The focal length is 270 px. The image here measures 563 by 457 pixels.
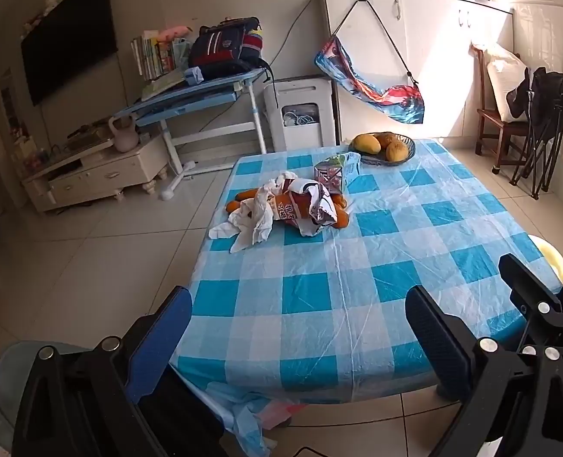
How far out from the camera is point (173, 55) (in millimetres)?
1221

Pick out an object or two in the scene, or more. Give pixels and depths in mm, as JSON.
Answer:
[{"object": "blue-and-white checked plastic tablecloth", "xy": [342, 279], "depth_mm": 305}, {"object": "flattened green-and-pink drink carton", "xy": [337, 169], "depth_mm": 373}]

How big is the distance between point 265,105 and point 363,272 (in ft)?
4.273

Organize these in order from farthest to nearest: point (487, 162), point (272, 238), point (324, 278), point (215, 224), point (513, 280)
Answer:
point (487, 162)
point (215, 224)
point (272, 238)
point (324, 278)
point (513, 280)

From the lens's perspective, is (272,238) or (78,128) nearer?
(272,238)

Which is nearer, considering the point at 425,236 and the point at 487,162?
the point at 425,236

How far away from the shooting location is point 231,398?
246 millimetres

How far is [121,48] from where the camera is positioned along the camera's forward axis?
1.253 metres

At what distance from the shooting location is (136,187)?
168.6 cm

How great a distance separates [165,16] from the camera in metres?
1.136

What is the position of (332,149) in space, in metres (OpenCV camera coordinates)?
(0.115, -0.180, 0.579)

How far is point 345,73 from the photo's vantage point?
1.117m

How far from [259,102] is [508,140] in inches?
62.00

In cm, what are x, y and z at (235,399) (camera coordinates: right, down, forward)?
(-5.3, 19.0, 24.7)

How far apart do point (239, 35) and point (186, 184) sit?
3.058 feet

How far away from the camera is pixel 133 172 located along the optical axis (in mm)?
1436

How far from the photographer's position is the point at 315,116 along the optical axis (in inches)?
52.63

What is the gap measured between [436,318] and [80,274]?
4.962ft
